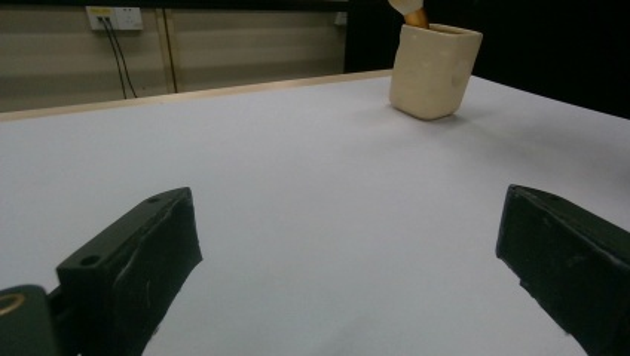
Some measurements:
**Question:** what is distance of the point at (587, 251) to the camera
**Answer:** 6.6 cm

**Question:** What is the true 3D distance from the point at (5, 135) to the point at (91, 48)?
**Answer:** 111.7 cm

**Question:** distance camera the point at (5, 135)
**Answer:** 31.0 cm

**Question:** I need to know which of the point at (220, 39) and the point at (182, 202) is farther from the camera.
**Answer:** the point at (220, 39)

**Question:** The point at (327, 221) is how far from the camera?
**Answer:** 24.0 cm

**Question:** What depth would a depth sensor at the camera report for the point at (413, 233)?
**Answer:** 23.6 cm

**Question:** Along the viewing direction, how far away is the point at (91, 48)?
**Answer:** 118.7 cm

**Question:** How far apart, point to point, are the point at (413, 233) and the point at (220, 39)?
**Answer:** 148.1 cm

